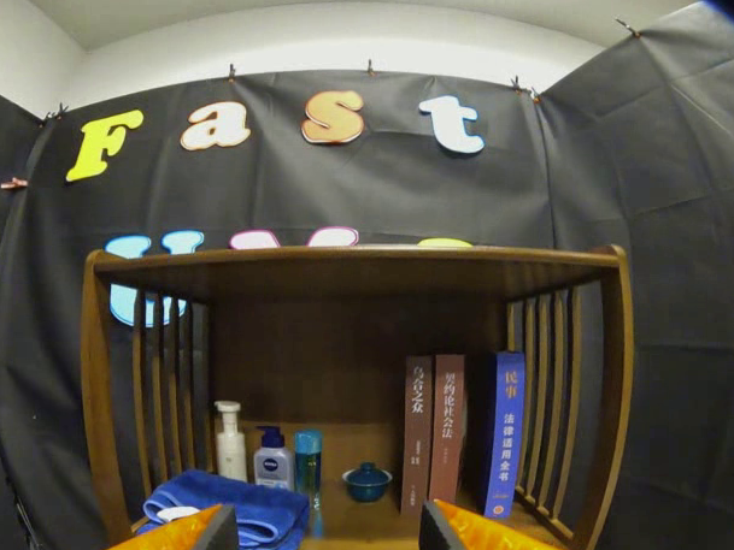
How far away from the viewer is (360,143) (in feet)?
4.081

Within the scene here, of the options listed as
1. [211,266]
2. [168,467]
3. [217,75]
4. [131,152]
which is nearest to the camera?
[211,266]

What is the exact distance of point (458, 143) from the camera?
1.272 meters

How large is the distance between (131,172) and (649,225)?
155.1 centimetres

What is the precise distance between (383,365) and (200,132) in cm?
111.3

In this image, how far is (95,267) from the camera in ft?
1.100

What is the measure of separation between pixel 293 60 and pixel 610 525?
214.0 cm

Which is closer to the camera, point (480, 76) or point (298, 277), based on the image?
point (298, 277)

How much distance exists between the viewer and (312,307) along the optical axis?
0.669 meters

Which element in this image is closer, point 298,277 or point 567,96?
point 298,277

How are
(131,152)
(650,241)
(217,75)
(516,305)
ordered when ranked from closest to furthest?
(516,305), (650,241), (131,152), (217,75)

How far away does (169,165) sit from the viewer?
1146 millimetres

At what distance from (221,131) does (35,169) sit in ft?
2.508

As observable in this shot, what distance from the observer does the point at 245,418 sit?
2.038 feet

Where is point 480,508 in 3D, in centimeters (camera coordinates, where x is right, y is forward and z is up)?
(17.3, 45.0, -36.8)

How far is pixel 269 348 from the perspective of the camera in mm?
651

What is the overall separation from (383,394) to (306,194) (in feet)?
2.480

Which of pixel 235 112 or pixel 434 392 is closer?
pixel 434 392

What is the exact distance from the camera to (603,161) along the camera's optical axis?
1.056 metres

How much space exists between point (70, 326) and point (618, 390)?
4.165 feet

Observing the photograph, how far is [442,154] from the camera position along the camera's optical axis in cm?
124.8

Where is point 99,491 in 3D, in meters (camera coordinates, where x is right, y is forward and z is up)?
(-0.268, 0.268, -0.235)

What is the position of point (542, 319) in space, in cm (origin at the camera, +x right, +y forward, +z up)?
(25.3, 52.4, -6.3)
